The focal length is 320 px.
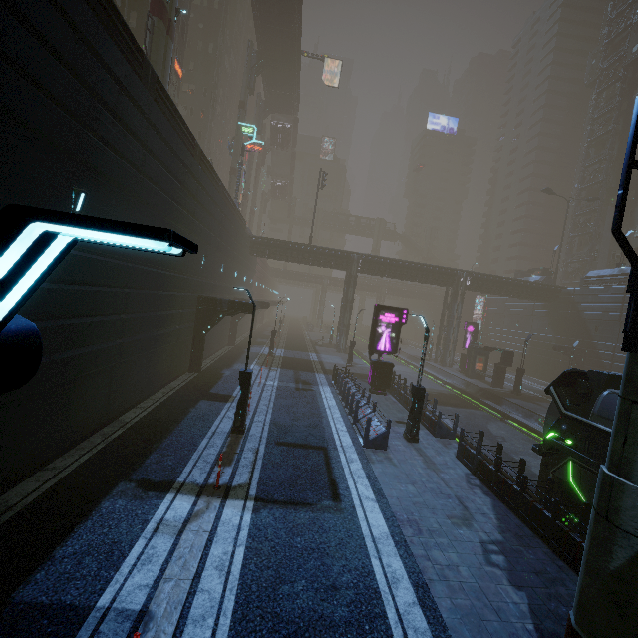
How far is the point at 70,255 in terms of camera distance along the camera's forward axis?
8414 mm

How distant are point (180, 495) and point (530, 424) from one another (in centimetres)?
2215

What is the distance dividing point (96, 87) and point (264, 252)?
2914cm

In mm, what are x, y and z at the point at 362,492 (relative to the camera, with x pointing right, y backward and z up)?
(1319, -9703, -5291)

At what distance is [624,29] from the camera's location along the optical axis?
50000 mm

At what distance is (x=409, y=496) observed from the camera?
987 cm

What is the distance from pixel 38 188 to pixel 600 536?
495 inches

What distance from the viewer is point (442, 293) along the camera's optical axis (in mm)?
74938

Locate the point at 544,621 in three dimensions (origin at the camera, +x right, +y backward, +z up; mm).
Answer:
(4407, -6227, -5906)

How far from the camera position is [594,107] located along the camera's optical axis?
53.2 metres

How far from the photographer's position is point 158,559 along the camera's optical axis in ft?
20.8

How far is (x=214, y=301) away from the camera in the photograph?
20172mm

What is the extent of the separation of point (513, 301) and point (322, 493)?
49976 millimetres

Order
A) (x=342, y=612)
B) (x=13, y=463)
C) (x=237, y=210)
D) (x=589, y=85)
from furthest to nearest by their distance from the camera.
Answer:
(x=589, y=85)
(x=237, y=210)
(x=13, y=463)
(x=342, y=612)

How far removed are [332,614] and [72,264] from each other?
395 inches

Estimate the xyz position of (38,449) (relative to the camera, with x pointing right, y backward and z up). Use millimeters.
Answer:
(-7532, -8562, -3492)

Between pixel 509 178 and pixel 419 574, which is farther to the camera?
pixel 509 178

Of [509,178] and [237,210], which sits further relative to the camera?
[509,178]

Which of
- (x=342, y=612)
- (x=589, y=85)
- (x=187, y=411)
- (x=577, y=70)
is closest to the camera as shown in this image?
(x=342, y=612)

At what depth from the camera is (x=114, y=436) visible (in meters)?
10.9

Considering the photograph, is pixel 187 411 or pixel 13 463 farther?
pixel 187 411

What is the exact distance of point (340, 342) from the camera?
39.0 m

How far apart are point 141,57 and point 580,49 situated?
3875 inches
